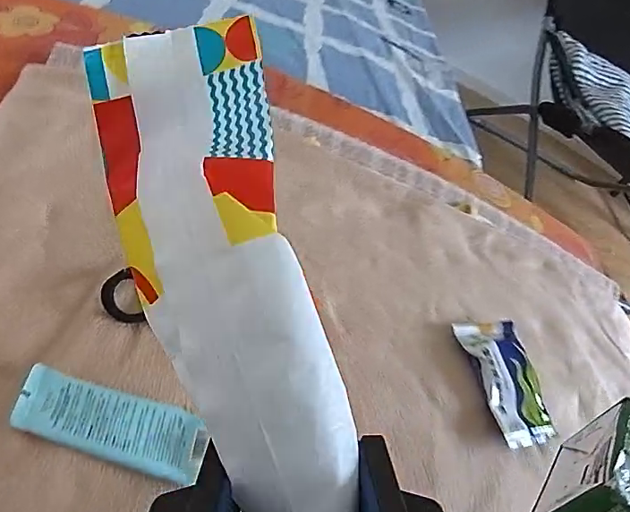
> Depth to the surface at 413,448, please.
31.4 cm
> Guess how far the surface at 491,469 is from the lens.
33.0 cm
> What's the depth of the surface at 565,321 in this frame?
48.3 cm
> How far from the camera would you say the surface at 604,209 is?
175.2 cm
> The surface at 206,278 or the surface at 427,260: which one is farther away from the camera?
The surface at 427,260
